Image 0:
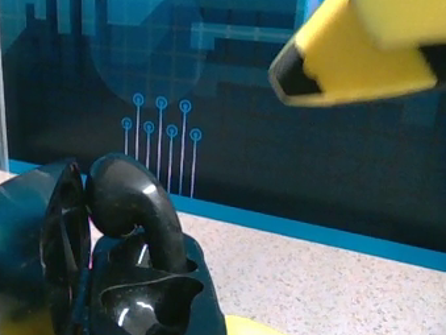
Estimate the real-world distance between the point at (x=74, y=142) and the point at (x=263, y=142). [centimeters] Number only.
30.6

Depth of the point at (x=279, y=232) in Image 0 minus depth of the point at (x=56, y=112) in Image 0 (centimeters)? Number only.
-10.8

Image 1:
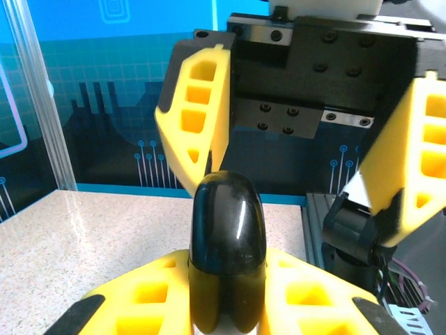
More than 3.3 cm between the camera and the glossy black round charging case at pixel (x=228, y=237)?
yes

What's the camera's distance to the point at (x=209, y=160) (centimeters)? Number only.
10.6

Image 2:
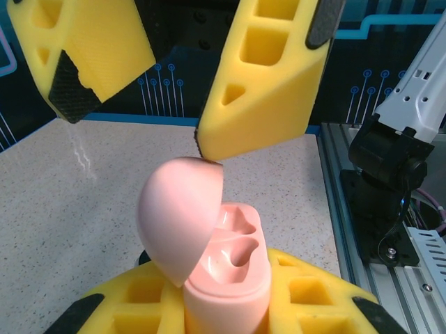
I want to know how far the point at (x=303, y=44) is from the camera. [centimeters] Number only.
6.5

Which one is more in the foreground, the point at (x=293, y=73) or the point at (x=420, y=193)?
point at (x=293, y=73)

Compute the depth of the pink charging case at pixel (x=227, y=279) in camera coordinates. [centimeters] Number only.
6.1

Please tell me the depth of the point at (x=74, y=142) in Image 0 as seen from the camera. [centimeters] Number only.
79.7

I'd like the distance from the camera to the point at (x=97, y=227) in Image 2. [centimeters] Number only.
41.8

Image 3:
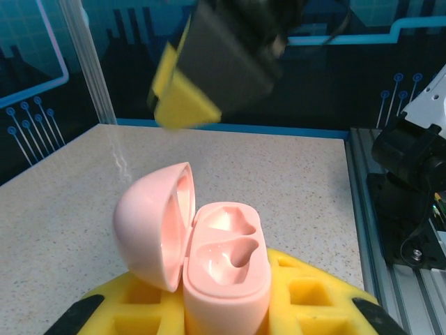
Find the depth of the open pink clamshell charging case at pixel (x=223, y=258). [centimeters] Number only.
6.8

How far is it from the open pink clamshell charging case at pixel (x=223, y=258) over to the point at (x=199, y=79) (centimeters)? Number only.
10.4

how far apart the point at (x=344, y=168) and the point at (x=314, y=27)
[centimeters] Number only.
31.7

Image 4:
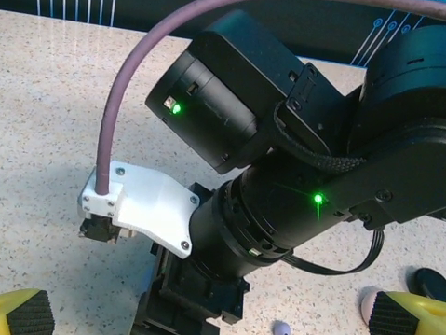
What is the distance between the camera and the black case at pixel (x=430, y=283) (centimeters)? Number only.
41.3

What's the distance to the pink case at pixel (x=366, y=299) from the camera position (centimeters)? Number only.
37.8

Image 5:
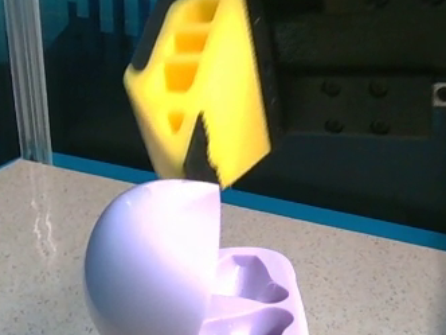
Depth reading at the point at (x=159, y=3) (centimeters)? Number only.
15.0

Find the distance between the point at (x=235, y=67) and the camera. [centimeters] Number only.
14.2

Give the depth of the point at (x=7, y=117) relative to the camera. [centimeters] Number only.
88.4

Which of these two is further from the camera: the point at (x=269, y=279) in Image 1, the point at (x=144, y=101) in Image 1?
point at (x=144, y=101) in Image 1

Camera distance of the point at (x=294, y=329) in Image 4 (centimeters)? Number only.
34.3

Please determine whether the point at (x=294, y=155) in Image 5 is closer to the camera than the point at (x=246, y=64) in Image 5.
no

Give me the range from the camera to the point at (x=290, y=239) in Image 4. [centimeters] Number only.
20.6

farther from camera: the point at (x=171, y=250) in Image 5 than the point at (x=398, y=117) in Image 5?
no

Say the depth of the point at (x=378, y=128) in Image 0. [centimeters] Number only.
64.9

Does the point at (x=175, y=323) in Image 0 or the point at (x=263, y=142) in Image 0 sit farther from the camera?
point at (x=263, y=142) in Image 0

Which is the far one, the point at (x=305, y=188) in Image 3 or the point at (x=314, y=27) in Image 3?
point at (x=314, y=27) in Image 3

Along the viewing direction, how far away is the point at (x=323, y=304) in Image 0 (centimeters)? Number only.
52.7

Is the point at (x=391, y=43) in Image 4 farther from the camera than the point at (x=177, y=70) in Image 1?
yes

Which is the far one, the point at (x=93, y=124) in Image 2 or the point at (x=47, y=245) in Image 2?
point at (x=93, y=124) in Image 2

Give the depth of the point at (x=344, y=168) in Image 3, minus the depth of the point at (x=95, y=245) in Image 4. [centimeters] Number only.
20.9

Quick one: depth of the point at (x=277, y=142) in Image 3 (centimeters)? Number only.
64.9

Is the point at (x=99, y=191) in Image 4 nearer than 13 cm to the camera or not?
no

